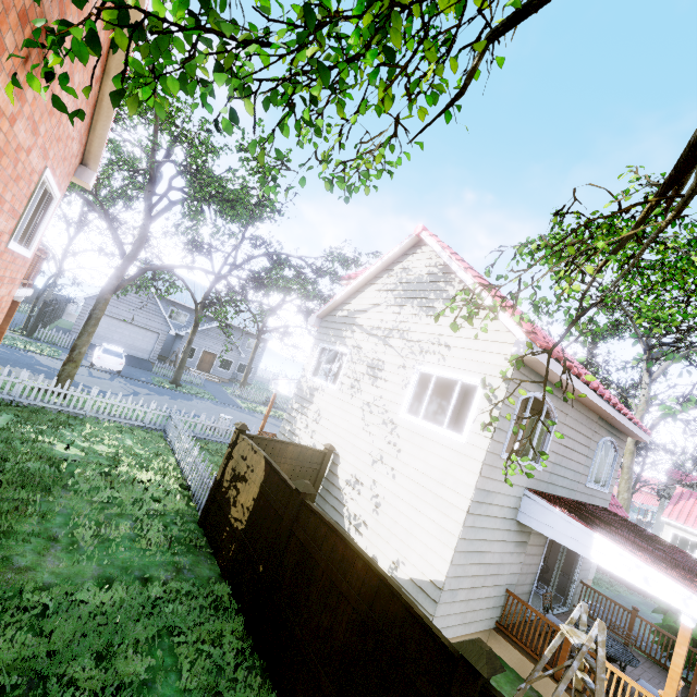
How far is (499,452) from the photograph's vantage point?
714 cm

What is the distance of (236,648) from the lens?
5344 millimetres

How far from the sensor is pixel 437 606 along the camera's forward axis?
6.60 metres

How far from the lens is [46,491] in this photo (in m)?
7.38

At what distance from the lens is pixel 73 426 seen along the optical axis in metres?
11.4

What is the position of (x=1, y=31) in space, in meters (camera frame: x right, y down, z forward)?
(-2.83, -2.59, 2.84)

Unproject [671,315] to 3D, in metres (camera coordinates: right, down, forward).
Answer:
(13.44, -1.38, 14.50)

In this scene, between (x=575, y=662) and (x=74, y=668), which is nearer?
(x=74, y=668)

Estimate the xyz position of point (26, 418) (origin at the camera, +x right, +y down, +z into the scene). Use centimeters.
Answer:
(-971, 212, 1052)

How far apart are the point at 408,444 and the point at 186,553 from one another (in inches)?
207

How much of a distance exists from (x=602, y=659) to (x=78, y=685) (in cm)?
721

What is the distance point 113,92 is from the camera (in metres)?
2.53

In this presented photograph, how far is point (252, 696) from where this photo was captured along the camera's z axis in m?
4.57

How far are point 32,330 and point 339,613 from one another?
1111 inches

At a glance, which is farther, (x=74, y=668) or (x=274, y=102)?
(x=74, y=668)

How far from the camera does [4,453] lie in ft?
26.6

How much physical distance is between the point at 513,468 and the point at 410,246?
7.19m

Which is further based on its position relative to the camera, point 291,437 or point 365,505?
point 291,437

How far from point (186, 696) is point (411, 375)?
7.02 metres

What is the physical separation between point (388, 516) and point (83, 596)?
5.69 metres

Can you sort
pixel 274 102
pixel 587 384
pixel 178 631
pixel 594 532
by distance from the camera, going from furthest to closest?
1. pixel 587 384
2. pixel 594 532
3. pixel 178 631
4. pixel 274 102

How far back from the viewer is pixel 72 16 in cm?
399

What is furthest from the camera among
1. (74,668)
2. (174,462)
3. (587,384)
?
(174,462)
